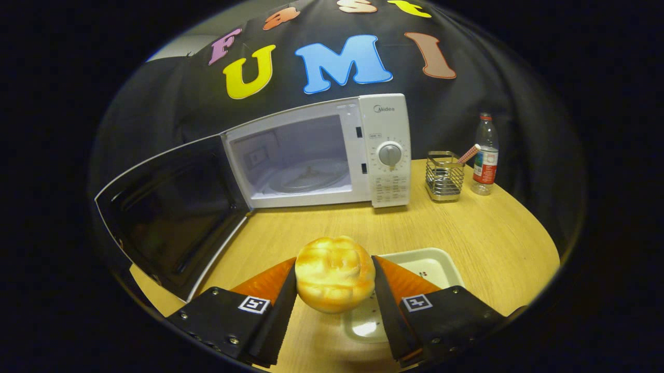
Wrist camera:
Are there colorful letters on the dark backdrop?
Yes, there are colorful letters on it.
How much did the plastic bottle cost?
Can't tell from the photo.
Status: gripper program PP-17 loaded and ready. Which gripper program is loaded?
The loaded gripper program is PP-17.
From where this photo was taken, how far away is the golden bread bun at [335, 274]?
4.1 inches
Depth to the point at [430, 261], please.
7.5 inches
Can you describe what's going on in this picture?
A gripper holds a golden bun above a light wooden table, in front of an open white microwave, with a wire basket and a bottle to the right and colorful letters on a dark backdrop.
